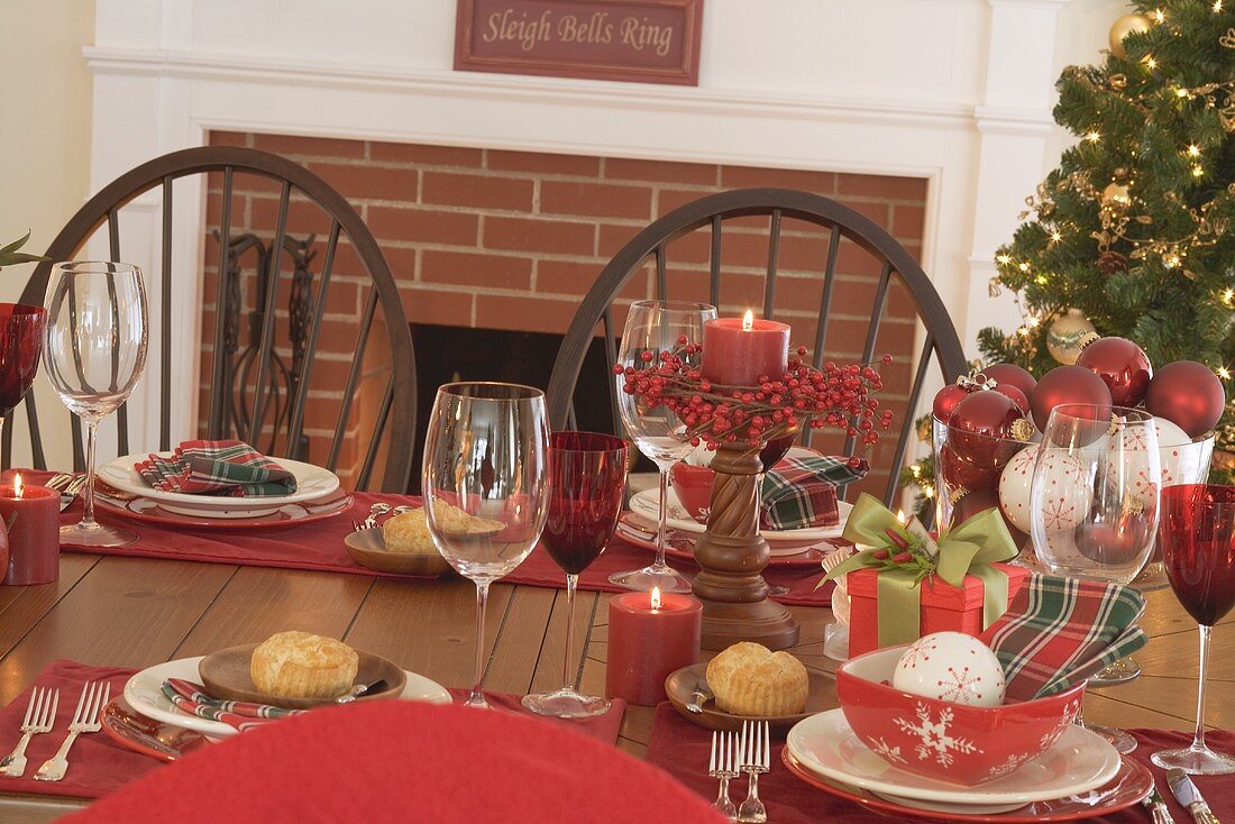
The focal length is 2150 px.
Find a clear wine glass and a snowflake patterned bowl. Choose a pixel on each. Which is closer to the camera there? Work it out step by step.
Clear wine glass: pixel (1097, 501), depth: about 154.4 cm
Snowflake patterned bowl: pixel (948, 725), depth: about 133.0 cm
Depths: 133.0 < 154.4
Closer to the camera: snowflake patterned bowl
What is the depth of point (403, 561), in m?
1.816
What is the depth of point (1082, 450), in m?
1.530
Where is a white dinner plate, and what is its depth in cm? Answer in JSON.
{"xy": [1008, 790], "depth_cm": 135.8}
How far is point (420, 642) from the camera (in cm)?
166.9
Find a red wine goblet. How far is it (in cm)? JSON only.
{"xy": [578, 539], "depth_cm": 155.0}
